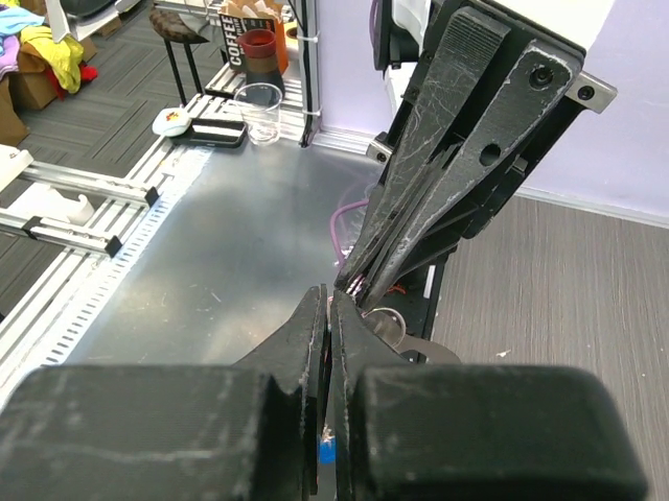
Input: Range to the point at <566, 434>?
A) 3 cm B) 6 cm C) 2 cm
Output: A
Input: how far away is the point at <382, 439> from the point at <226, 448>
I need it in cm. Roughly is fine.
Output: 1 cm
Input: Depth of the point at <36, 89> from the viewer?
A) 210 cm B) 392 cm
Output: A
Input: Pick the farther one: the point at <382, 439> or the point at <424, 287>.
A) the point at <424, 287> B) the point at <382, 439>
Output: A
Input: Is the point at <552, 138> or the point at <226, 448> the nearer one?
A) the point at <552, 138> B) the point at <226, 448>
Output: B
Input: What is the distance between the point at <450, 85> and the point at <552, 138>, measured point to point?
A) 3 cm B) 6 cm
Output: B
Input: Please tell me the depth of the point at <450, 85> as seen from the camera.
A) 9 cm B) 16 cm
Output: B
